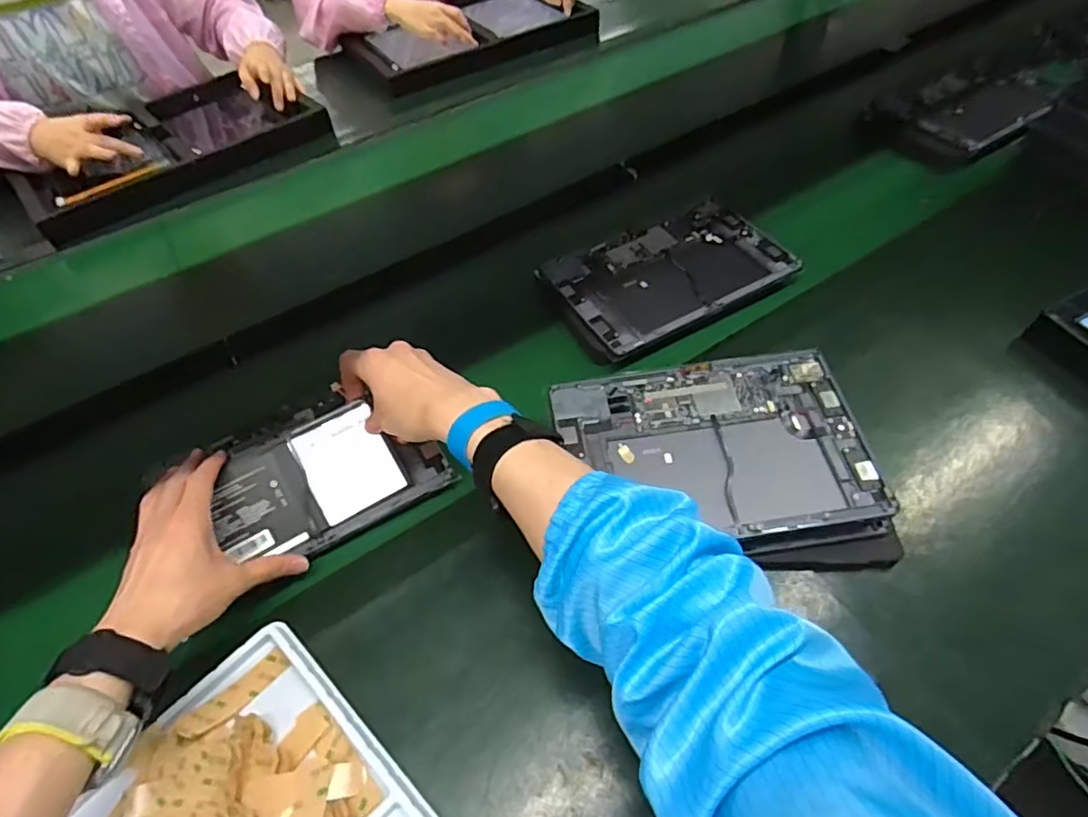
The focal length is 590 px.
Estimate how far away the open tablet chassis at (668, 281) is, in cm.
68.6
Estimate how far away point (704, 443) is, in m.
0.499
